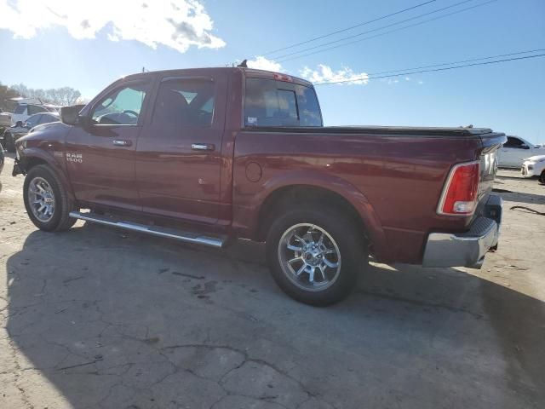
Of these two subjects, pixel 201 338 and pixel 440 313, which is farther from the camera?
pixel 440 313

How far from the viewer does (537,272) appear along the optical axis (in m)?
4.52

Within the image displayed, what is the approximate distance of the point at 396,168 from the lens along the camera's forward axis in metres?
2.95

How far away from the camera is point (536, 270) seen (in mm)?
4578

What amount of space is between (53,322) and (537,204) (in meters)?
10.0

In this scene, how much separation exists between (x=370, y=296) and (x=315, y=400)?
65.0 inches

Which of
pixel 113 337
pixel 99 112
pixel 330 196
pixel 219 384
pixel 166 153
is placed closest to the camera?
pixel 219 384

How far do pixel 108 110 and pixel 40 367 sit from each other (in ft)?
10.3

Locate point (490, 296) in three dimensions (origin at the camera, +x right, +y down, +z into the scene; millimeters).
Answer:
(2072, 877, 3852)

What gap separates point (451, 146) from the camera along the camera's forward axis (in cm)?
278

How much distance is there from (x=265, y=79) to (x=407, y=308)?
2.60 metres

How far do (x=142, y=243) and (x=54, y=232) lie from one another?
1.22 meters

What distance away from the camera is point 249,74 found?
399 cm

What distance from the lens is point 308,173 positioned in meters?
3.30

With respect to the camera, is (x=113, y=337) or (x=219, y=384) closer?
(x=219, y=384)

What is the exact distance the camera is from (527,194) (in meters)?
11.0

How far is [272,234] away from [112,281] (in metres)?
1.60

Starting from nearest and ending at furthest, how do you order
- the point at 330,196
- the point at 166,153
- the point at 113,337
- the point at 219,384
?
the point at 219,384, the point at 113,337, the point at 330,196, the point at 166,153

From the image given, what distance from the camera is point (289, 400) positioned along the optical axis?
2.27 metres

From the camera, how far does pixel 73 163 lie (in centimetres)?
490

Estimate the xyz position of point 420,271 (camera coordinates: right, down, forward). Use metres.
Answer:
(1.64, 0.74, 4.50)

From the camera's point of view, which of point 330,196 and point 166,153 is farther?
point 166,153

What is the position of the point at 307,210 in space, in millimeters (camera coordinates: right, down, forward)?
(295, 46, 3385)
